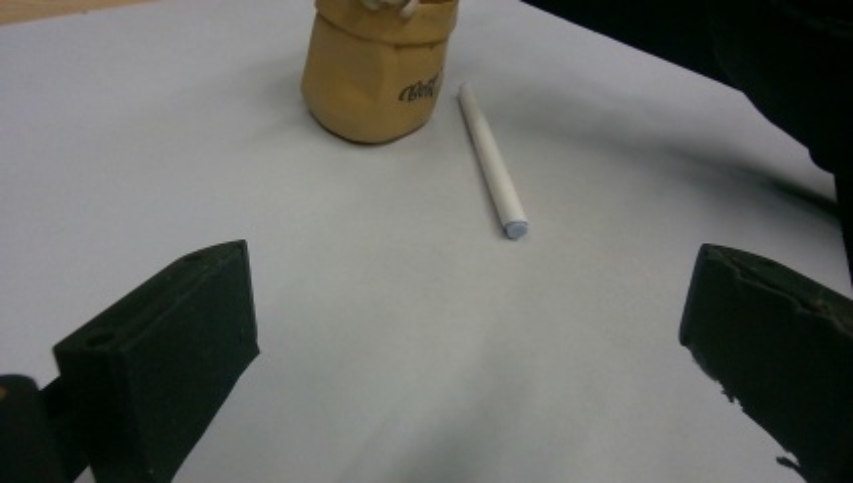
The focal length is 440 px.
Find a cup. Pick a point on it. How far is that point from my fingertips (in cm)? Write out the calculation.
Where the fingertips would meet: pixel (466, 267), depth ~ 11.2 cm
Cup: pixel (377, 69), depth ~ 22.1 cm
Forward = object depth - fingertip depth = 22.1 - 11.2 = 10.9 cm
Right of the fingertips ~ -3.5 cm
Down from the fingertips ~ -9.4 cm
Total distance = sqrt(forward**2 + right**2 + down**2) = sqrt(10.9**2 + (-3.5)**2 + (-9.4)**2) = 14.8 cm
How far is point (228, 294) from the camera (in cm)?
7.5
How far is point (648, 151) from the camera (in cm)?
31.9
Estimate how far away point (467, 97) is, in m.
0.30
